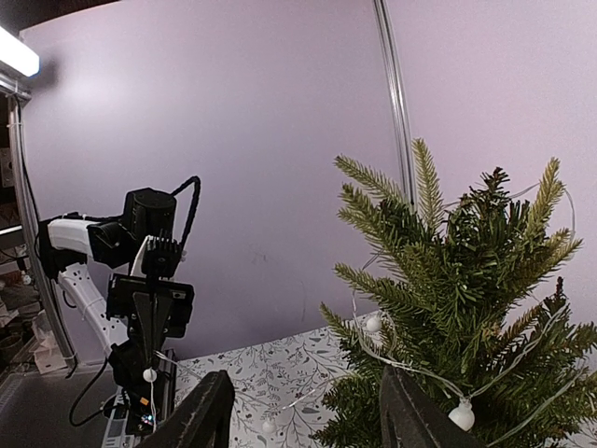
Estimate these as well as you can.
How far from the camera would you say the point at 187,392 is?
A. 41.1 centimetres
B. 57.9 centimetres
B
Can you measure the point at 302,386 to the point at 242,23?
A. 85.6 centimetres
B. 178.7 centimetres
A
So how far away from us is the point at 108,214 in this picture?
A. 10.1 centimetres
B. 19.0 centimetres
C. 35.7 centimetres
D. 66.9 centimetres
D
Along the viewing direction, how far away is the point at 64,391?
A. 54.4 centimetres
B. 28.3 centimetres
A
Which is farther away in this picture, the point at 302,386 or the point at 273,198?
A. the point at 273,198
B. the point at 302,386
A
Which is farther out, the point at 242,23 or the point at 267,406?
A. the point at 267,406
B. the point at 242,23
B
